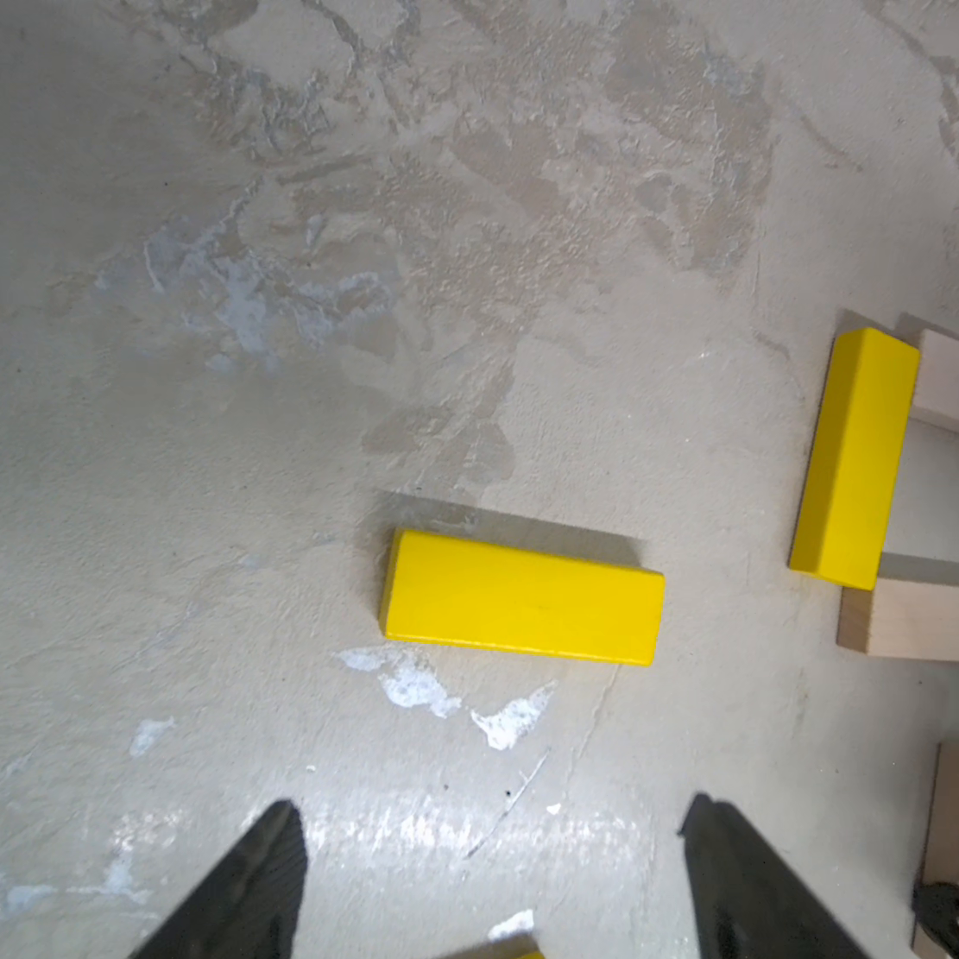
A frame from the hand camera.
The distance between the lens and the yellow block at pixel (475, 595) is 176 mm.
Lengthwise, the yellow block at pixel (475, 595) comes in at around 90 mm.
